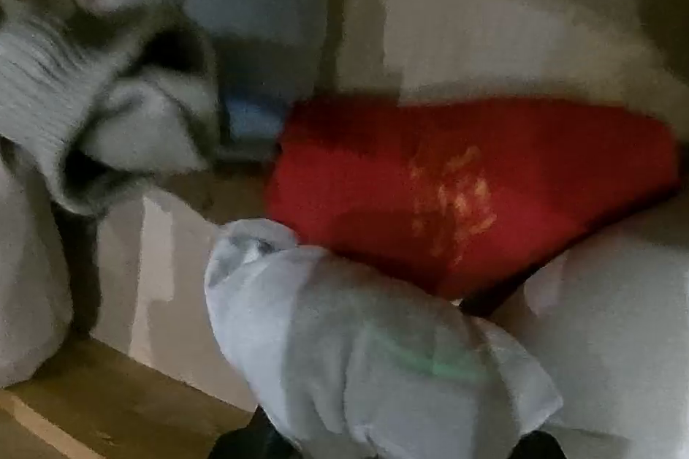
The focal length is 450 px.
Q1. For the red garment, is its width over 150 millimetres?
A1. No

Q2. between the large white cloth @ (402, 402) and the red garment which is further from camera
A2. The red garment

